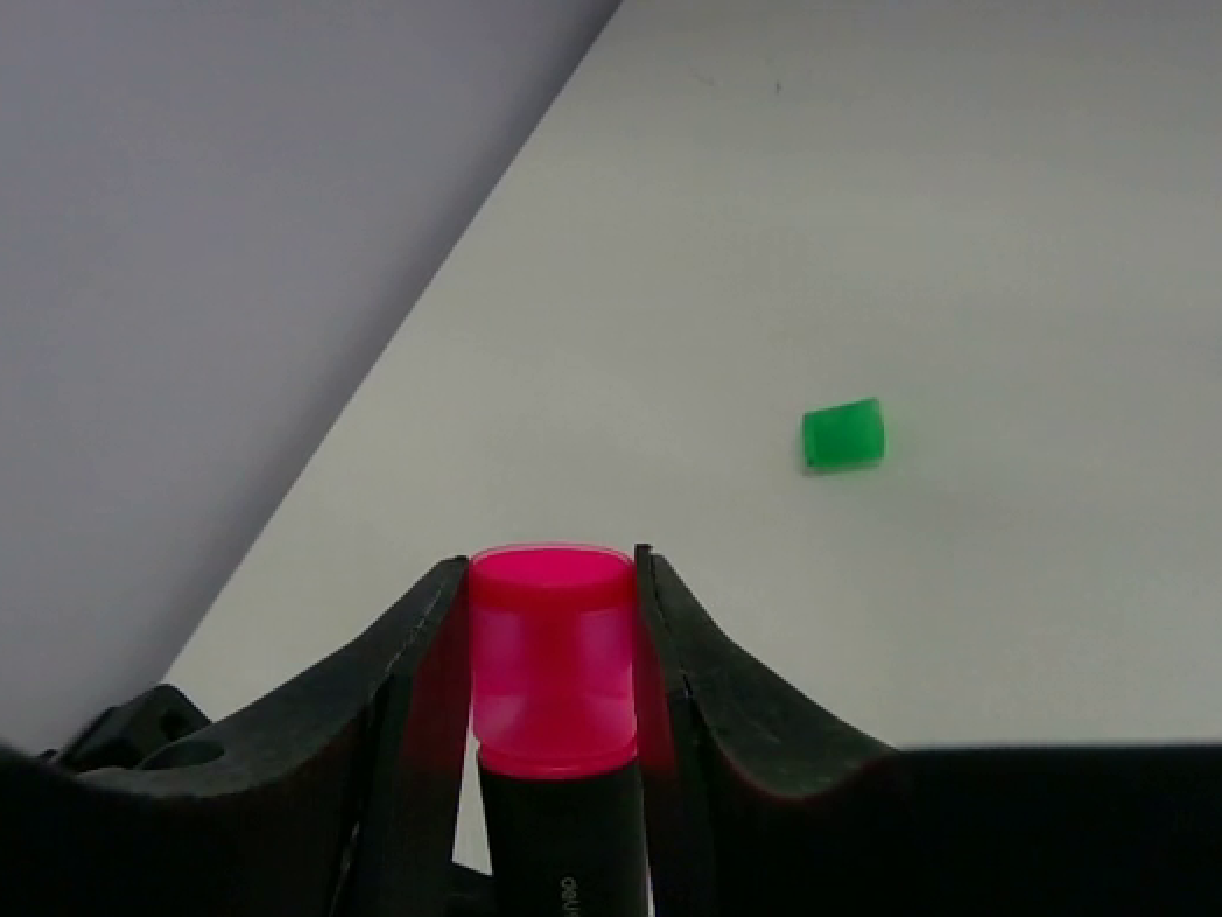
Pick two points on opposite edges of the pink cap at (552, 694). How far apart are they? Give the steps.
Real size ≈ 3.6 cm
Edge pixels: (552, 547), (552, 778)
Size in pixels = 778 − 547 = 231 px
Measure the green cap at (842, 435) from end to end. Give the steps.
Real size ≈ 3.1 cm
Edge pixels: (804, 441), (882, 430)
Size in pixels = √((882 − 804)² + (441 − 430)²) = 79 px
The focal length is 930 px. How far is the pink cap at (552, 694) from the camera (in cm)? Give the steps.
Depth = focal length × real size / size in pixels = 930 × 3.6 / 231 = 14.5 cm
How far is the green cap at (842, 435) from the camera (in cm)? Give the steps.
Depth = focal length × real size / size in pixels = 930 × 3.1 / 79 = 36.5 cm
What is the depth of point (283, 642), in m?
0.507
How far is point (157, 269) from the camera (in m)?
0.517
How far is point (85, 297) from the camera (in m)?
0.496
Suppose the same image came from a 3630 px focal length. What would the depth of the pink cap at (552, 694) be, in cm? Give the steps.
Depth = focal length × real size / size in pixels = 3630 × 3.6 / 231 = 56.6 cm
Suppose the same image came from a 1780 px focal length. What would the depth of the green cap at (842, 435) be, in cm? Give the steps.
Depth = focal length × real size / size in pixels = 1780 × 3.1 / 79 = 69.8 cm
